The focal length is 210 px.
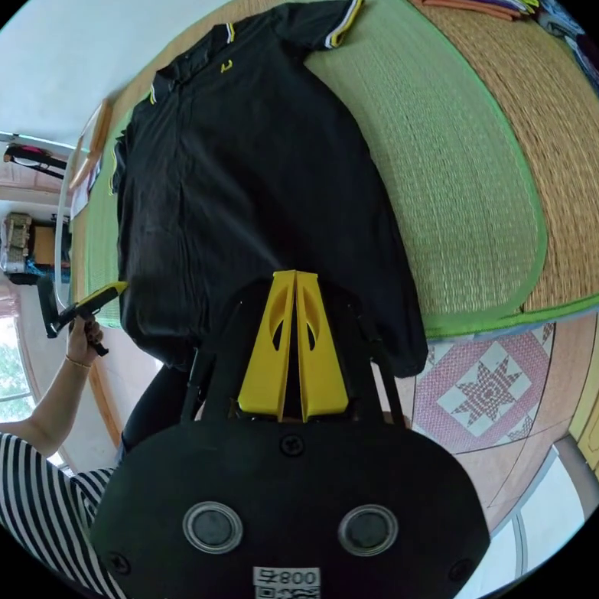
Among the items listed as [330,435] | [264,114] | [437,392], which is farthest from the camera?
[437,392]

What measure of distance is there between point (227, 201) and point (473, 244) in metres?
0.347

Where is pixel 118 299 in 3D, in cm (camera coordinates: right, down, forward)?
(-52.9, 1.2, 49.2)

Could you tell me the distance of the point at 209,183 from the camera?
31.7cm

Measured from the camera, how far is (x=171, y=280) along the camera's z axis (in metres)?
0.370

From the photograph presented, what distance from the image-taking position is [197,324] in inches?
13.42

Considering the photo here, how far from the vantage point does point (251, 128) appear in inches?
11.06

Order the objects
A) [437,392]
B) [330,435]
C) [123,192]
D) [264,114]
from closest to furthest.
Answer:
[330,435] → [264,114] → [123,192] → [437,392]

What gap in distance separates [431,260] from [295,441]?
0.778 ft

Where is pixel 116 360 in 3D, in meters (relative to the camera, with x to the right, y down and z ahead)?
(-2.363, 0.856, 2.124)

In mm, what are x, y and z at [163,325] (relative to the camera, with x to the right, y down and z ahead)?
(-273, 57, 378)

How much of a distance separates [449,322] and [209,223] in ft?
1.232

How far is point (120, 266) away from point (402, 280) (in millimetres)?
662

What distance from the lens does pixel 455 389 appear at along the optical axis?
0.746m

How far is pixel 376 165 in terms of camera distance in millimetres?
225

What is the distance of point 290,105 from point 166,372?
0.519 m

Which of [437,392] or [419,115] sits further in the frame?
[437,392]

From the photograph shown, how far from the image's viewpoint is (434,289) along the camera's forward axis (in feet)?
0.709

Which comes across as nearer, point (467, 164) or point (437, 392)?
point (467, 164)

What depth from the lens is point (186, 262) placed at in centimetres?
35.2

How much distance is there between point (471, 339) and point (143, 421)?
0.543 meters

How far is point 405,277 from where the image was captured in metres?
0.224

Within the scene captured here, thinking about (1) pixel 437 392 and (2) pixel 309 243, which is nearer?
(2) pixel 309 243
